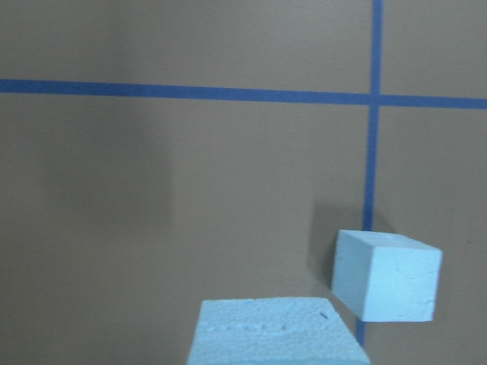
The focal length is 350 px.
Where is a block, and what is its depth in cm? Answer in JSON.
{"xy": [386, 273], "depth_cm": 26.0}
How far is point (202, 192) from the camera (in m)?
0.304
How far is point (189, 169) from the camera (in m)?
0.300
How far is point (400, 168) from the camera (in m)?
0.334
